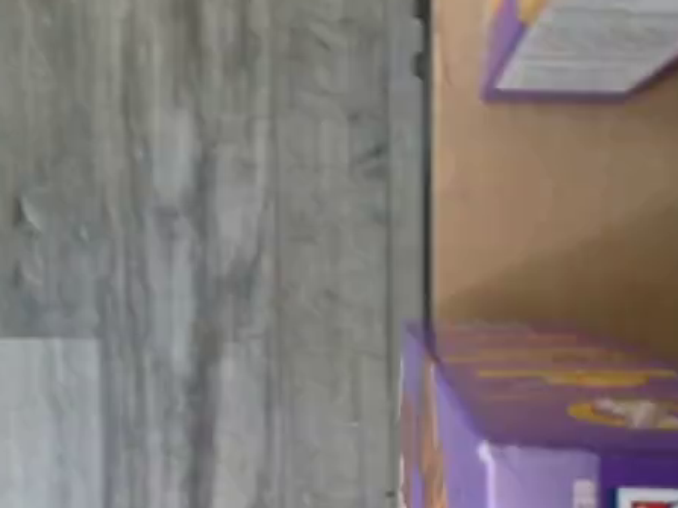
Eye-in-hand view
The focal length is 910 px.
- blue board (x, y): Blue board not visible.
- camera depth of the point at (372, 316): 38.3 cm.
